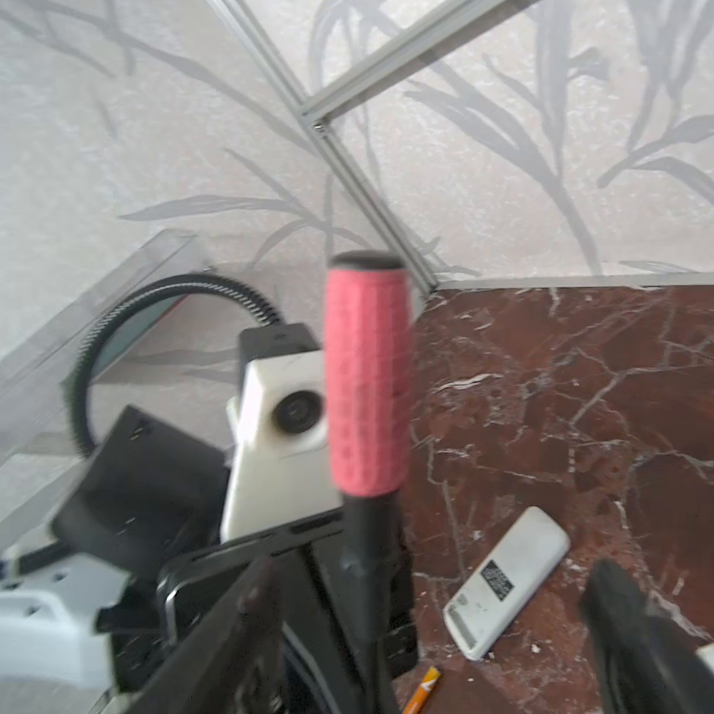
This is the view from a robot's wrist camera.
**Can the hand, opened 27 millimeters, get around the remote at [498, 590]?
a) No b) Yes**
a

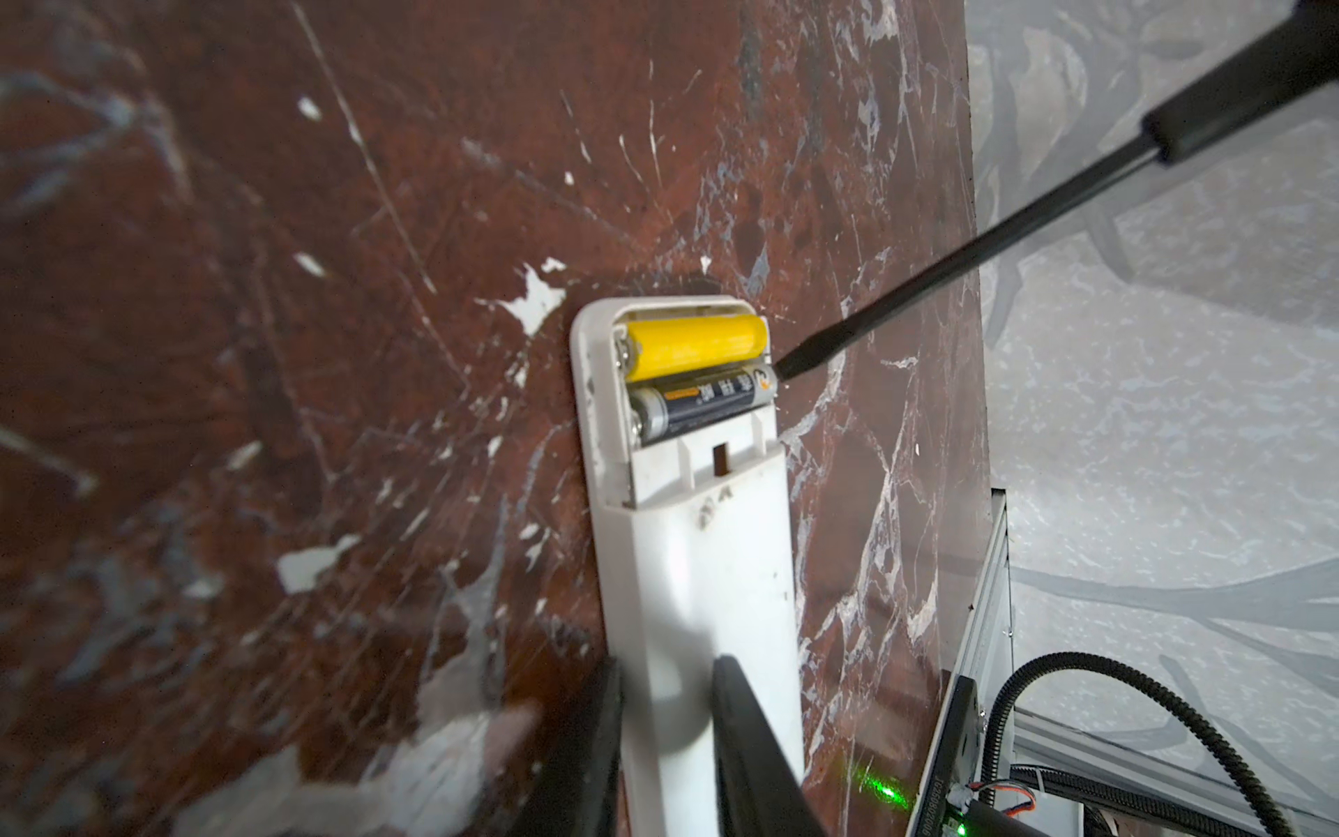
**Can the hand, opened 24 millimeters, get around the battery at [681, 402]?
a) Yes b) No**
a

